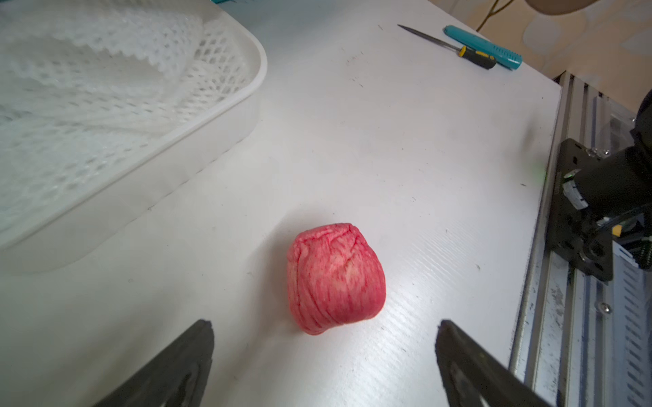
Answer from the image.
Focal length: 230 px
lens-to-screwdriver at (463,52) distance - 0.38 metres
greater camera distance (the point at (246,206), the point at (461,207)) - the point at (461,207)
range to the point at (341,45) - 0.33 metres
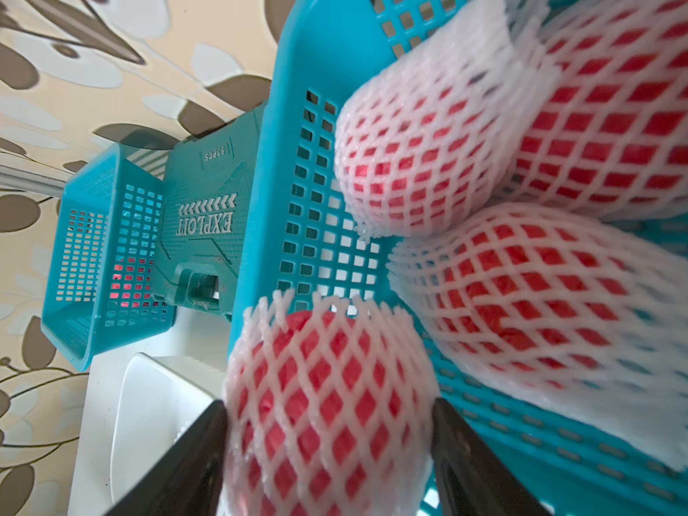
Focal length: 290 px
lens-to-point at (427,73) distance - 0.11 metres
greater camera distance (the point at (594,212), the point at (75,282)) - the point at (75,282)
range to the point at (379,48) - 0.16 metres
